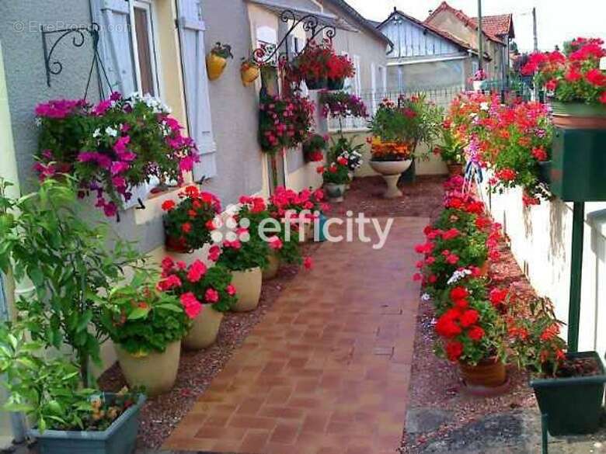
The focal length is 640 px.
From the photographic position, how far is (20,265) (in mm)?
2979

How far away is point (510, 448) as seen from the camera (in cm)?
315

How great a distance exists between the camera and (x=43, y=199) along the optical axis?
117 inches

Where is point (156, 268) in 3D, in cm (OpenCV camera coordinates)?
(-115, 32, 503)

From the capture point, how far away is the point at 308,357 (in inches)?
182

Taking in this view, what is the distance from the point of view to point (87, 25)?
428cm

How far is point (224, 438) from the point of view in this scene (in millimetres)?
3574

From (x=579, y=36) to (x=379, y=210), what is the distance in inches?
246

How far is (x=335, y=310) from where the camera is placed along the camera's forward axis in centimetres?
557

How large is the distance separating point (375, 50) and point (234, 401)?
1521 centimetres

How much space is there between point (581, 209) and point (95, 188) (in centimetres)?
274

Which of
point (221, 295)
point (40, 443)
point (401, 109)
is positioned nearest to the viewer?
point (40, 443)

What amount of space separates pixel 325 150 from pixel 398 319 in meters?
6.71

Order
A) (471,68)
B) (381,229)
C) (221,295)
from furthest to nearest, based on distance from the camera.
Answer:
1. (471,68)
2. (381,229)
3. (221,295)

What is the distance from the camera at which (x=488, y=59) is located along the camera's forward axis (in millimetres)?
27250

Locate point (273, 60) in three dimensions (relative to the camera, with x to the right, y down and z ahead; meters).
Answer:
(-0.38, -2.11, 8.12)

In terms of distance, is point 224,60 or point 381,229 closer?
point 224,60

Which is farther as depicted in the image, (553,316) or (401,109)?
(401,109)

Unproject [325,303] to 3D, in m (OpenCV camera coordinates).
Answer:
(0.20, 0.69, 5.76)

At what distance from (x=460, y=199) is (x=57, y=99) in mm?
4123

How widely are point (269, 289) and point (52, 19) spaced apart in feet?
10.7

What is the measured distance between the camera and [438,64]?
87.1ft

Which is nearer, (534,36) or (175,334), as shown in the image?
(175,334)
